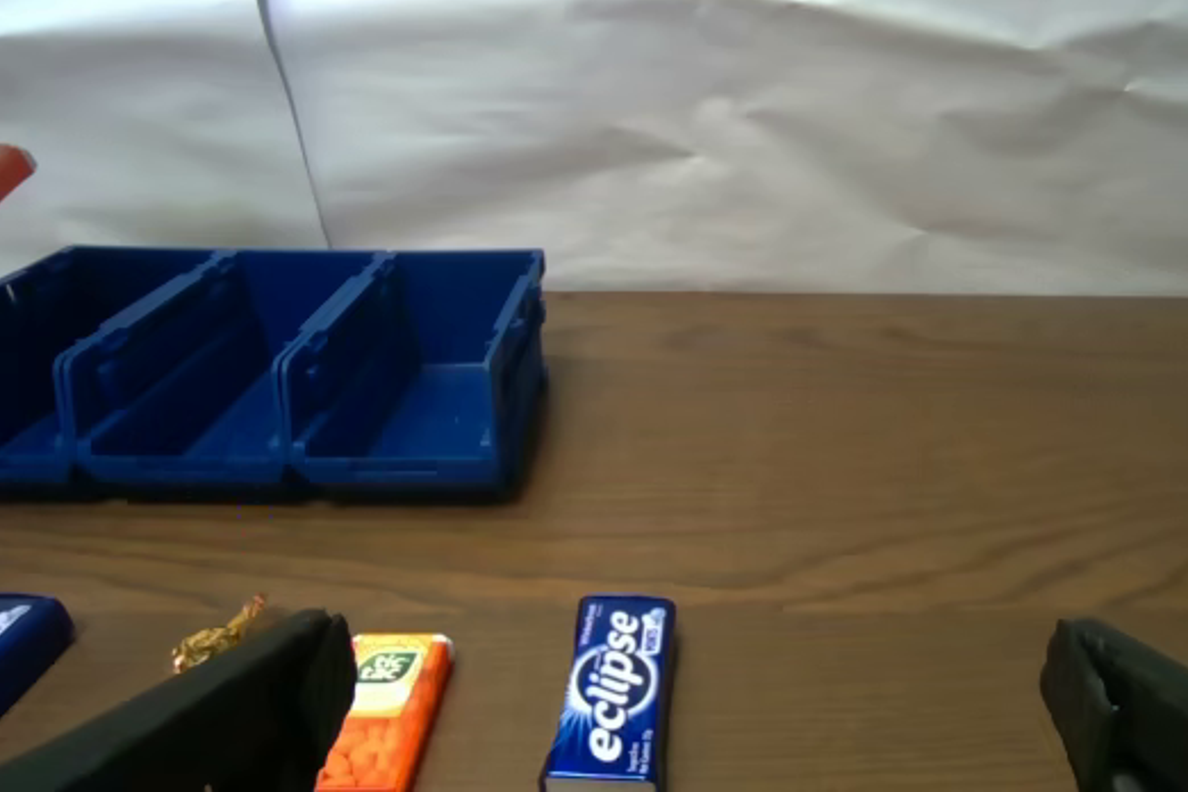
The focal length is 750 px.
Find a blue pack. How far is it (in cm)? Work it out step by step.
Location: (606, 754)
Edge pixels: (567, 691), (667, 699)
Span in pixels = √((667 - 567)² + (699 - 691)²) = 100 px
Physical span ≈ 3.4 cm
Depth = focal length × physical span / span in pixels = 750 × 3.4 / 100 = 25.5 cm
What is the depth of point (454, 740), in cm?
26.4
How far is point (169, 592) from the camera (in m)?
0.32
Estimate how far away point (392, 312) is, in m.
0.44
